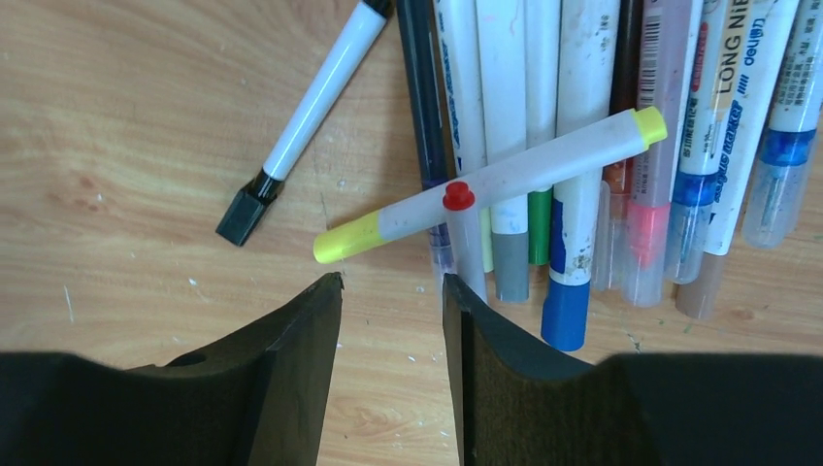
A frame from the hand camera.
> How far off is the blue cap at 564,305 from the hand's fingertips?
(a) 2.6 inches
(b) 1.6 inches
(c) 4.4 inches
(a) 2.6 inches
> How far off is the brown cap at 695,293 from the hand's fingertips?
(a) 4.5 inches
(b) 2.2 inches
(a) 4.5 inches
